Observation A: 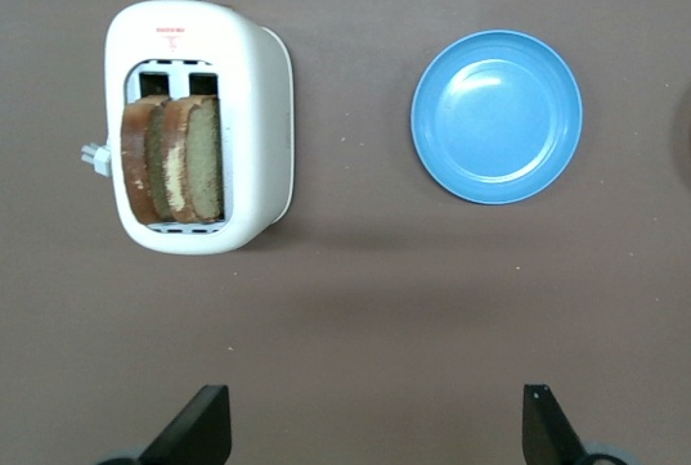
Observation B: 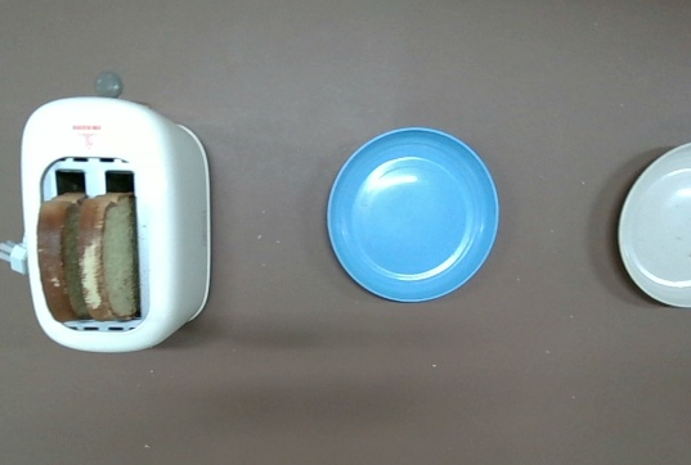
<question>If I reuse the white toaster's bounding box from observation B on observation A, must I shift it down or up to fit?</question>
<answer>up</answer>
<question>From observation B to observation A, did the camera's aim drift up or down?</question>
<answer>down</answer>
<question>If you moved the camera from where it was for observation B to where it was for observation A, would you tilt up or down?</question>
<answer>down</answer>
